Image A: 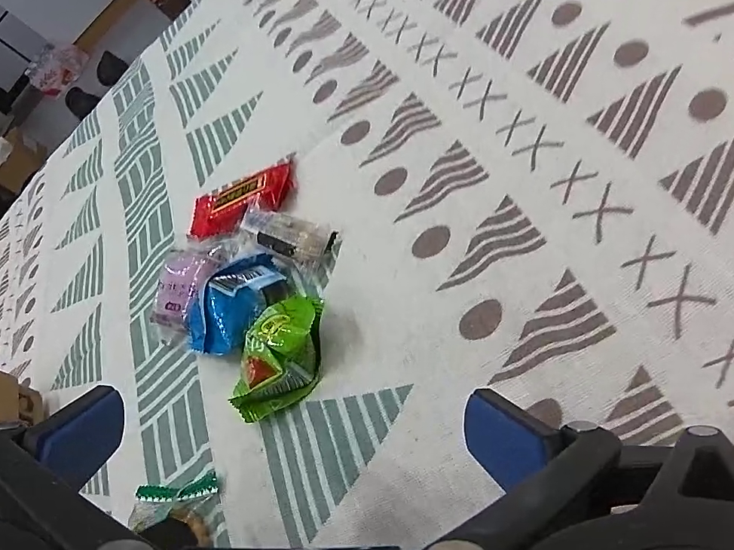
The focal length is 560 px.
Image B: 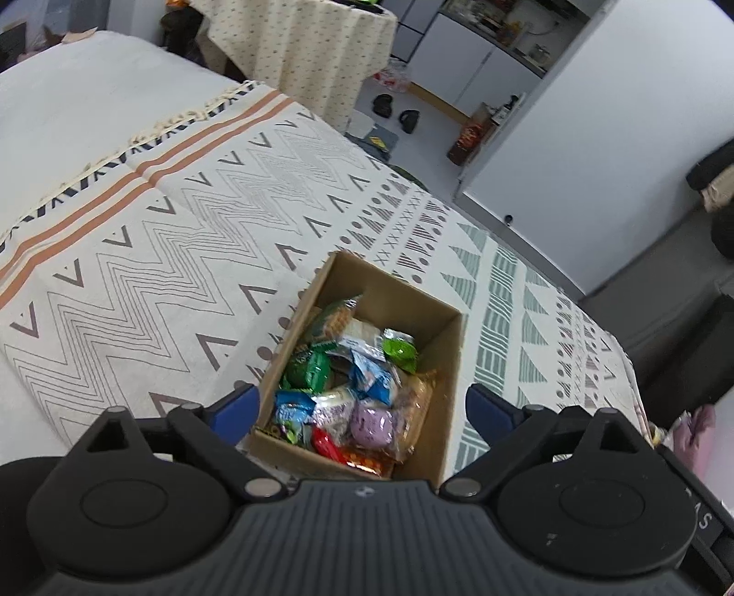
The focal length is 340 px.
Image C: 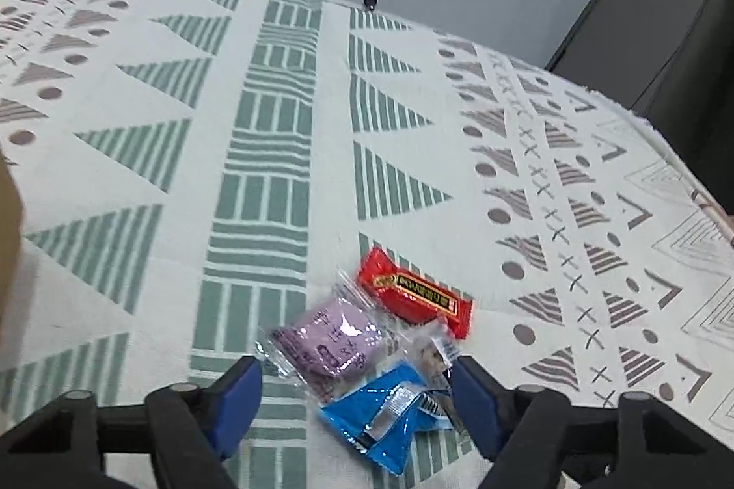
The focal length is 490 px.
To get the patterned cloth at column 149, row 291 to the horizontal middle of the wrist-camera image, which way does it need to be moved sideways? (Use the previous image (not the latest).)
right
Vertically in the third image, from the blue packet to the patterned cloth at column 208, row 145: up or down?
up
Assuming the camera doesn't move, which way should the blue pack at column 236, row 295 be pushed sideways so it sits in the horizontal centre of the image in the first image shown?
right
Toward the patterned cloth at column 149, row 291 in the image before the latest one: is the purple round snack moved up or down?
up
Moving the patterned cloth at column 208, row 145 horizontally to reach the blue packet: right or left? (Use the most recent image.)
right
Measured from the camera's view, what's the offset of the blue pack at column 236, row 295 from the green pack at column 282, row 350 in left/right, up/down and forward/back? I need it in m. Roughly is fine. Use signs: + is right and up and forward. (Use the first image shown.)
[-0.02, 0.02, 0.04]
